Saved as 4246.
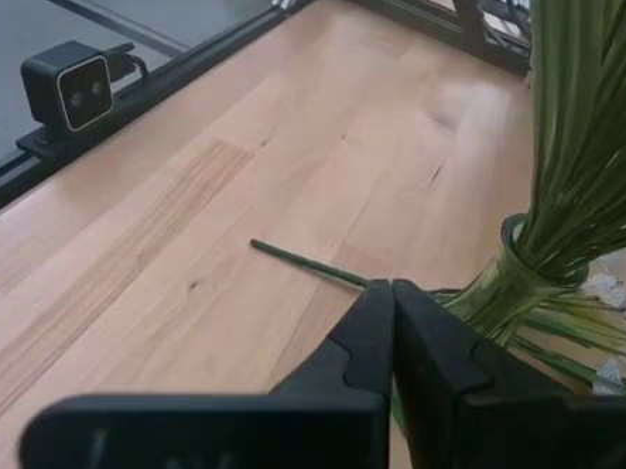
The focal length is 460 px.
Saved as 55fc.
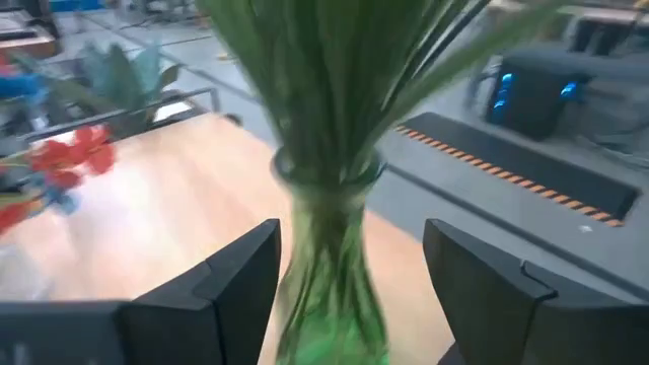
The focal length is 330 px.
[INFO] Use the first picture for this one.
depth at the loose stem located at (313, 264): 11.7 inches
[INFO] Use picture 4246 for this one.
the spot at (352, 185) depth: 14.1 inches
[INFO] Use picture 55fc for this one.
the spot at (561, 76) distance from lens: 106.0 inches
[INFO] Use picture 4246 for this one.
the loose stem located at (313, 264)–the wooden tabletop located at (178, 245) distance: 3.3 inches
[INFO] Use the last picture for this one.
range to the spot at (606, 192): 92.5 inches
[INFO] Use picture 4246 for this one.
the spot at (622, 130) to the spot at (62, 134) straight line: 12.5 inches
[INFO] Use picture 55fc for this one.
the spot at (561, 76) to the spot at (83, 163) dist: 133.0 inches
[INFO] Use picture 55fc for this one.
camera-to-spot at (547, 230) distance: 79.9 inches
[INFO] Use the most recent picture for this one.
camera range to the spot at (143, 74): 17.2 inches
